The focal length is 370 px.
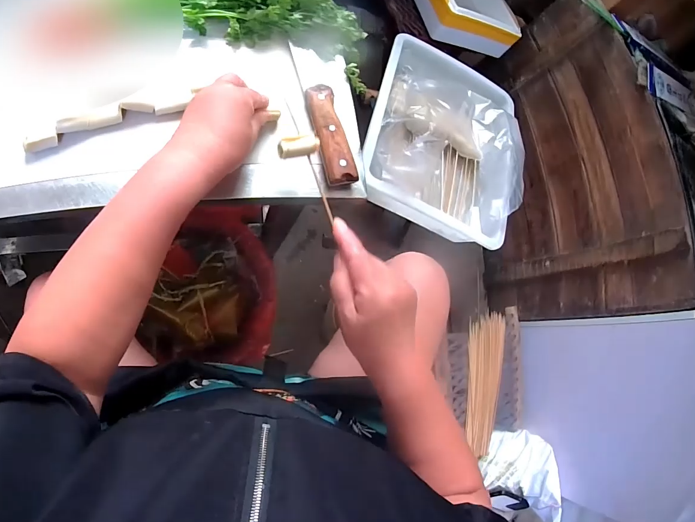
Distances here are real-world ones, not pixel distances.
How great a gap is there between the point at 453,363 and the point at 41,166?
74.8cm

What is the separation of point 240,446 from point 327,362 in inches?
11.40

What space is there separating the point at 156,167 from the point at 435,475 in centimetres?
36.4

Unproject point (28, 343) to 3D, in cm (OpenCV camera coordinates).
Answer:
(-21.3, 5.5, 17.6)

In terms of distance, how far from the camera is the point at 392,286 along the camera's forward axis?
31.3 centimetres

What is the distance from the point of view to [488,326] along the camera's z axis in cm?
74.3

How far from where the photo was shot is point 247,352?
56.7 cm

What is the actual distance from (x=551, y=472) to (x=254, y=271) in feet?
2.473

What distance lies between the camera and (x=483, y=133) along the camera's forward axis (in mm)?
559

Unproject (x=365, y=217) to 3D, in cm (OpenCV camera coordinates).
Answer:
(5.0, -11.2, 95.5)

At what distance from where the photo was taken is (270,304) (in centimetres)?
58.4

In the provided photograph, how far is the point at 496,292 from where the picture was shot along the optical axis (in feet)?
3.342

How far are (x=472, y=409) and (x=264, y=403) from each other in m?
0.577

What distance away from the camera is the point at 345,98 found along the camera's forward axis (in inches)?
15.85

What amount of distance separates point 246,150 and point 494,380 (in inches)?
27.26

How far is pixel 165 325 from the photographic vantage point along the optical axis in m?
0.576

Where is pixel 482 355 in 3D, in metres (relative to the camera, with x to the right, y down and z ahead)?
(0.293, 0.189, 0.727)

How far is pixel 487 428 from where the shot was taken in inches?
28.23
